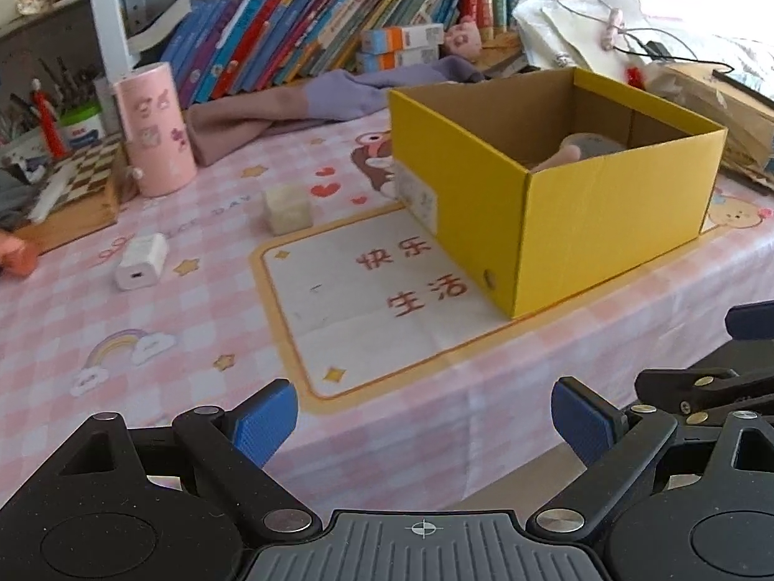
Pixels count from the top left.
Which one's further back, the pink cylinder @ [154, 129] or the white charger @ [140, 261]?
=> the pink cylinder
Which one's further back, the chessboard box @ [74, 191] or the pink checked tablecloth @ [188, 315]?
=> the chessboard box
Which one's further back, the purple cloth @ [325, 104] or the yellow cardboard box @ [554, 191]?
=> the purple cloth
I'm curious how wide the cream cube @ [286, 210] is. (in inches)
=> 1.8 in
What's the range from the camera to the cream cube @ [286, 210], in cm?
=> 41.4 cm
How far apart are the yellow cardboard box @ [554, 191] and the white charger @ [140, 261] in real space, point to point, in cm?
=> 34.4 cm
